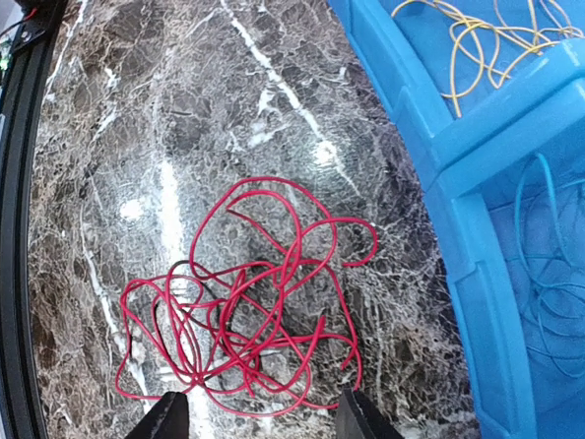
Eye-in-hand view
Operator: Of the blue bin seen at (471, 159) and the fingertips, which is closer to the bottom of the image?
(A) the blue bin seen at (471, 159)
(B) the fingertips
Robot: (B)
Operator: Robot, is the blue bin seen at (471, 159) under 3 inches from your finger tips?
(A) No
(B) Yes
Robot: (A)
